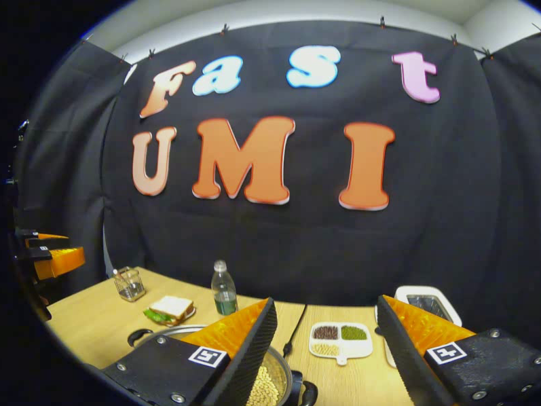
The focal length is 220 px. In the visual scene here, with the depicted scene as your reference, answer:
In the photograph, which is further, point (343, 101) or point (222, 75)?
point (222, 75)

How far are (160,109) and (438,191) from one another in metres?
1.111

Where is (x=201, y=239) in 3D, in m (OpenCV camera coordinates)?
(-0.258, 0.147, 0.765)

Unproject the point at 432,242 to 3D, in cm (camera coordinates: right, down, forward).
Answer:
(48.1, 14.0, 51.1)

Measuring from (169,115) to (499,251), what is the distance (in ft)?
4.375

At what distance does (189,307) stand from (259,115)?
2.296 feet

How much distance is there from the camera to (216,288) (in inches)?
19.49

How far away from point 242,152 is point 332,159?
0.934 ft

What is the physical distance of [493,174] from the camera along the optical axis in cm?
40.0

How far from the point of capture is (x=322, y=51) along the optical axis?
57.0 centimetres

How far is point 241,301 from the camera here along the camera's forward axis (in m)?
0.648

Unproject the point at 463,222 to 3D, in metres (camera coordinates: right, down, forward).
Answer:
(0.579, 0.068, 0.463)

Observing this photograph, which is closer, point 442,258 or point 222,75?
point 442,258

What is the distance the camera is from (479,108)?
0.393m

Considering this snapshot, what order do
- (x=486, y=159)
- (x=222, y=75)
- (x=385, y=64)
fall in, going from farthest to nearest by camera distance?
(x=222, y=75), (x=385, y=64), (x=486, y=159)

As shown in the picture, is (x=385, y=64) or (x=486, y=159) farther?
(x=385, y=64)

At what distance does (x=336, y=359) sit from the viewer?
13.15 inches

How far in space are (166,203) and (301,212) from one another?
0.536m

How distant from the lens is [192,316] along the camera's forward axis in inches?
21.33

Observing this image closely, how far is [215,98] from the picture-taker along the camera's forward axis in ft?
2.283

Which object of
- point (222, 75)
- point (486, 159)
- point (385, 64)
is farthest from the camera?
point (222, 75)

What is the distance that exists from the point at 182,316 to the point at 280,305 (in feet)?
1.007

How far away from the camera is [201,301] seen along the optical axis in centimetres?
63.8
